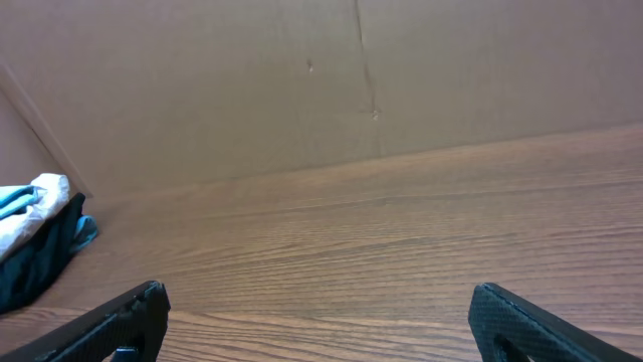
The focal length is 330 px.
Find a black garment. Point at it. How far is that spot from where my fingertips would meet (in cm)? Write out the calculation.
Where the fingertips would meet: pixel (317, 299), depth ≈ 9.5 cm
Black garment: pixel (32, 266), depth ≈ 51.6 cm
Ahead = object depth - fingertip depth = 51.6 - 9.5 = 42.1 cm
Right of the fingertips ≈ -45.7 cm
Down from the fingertips ≈ 10.5 cm
Distance = √(ahead² + right² + down²) = √(42.1² + (-45.7)² + 10.5²) = 63.0 cm
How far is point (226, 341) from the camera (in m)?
0.331
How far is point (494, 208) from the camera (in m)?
0.406
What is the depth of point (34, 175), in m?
0.870
